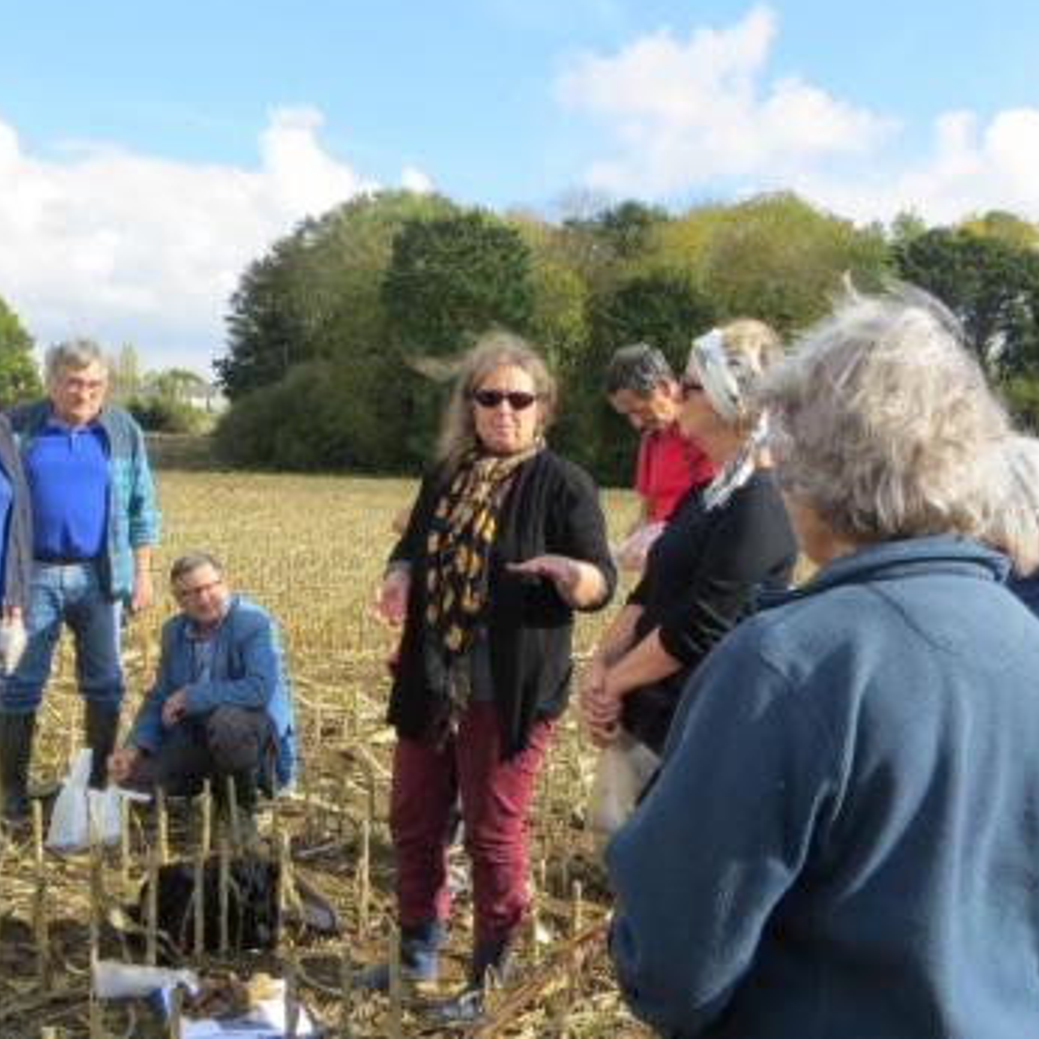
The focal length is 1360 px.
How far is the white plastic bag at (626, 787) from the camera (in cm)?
376.0
